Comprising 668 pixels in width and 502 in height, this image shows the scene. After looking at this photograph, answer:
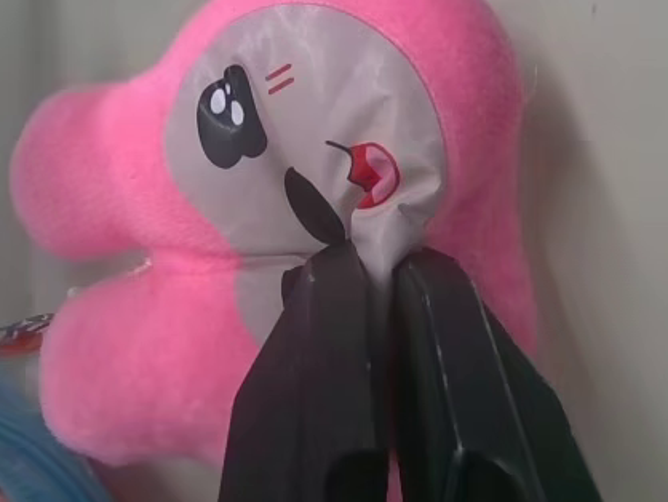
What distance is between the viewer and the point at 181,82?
11.2 cm

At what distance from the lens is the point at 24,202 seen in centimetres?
14.4

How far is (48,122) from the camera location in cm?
14.3

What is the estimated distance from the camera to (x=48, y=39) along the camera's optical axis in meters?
0.226

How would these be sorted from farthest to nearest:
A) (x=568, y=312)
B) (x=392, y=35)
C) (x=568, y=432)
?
1. (x=568, y=312)
2. (x=392, y=35)
3. (x=568, y=432)

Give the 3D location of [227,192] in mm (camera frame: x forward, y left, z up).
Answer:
(108, 18, 10)

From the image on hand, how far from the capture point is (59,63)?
0.220 meters

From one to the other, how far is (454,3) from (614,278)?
0.063m

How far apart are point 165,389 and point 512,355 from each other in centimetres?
7.0

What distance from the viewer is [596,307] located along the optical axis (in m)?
0.123

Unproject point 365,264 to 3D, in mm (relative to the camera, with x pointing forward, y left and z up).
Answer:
(88, -4, -2)

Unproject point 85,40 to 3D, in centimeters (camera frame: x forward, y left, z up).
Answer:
(21.7, 8.7, 7.4)

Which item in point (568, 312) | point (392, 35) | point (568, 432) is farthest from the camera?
point (568, 312)

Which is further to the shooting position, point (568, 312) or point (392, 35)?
point (568, 312)

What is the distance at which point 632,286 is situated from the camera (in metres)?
0.122

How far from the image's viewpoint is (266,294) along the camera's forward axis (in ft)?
0.353

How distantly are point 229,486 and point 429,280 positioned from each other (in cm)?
3.4

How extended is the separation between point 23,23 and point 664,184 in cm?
22.9

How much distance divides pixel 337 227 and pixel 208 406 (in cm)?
4.3

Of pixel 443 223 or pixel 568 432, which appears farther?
pixel 443 223

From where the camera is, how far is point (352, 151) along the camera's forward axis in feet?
0.305

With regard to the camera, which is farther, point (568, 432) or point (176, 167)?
point (176, 167)

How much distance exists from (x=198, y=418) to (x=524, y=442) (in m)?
0.070
